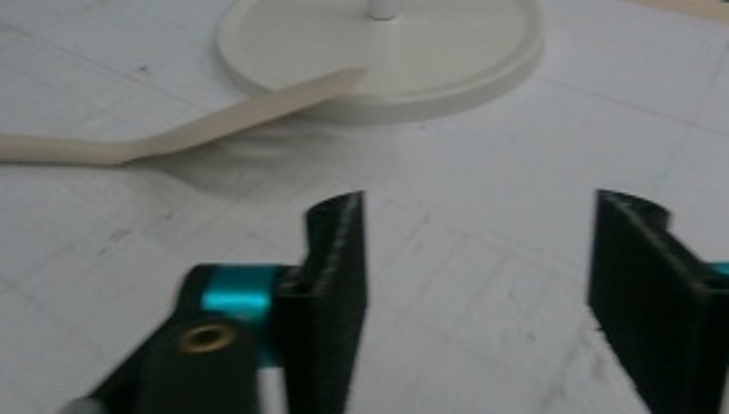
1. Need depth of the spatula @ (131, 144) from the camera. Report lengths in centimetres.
29.0 cm.
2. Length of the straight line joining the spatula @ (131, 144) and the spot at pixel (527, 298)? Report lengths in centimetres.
20.4 cm.
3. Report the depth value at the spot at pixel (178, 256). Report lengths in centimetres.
24.0 cm.
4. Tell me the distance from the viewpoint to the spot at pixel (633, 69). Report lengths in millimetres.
322 mm.
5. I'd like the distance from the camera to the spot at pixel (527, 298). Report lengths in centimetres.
20.8 cm.
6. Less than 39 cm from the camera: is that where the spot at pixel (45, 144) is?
Yes.
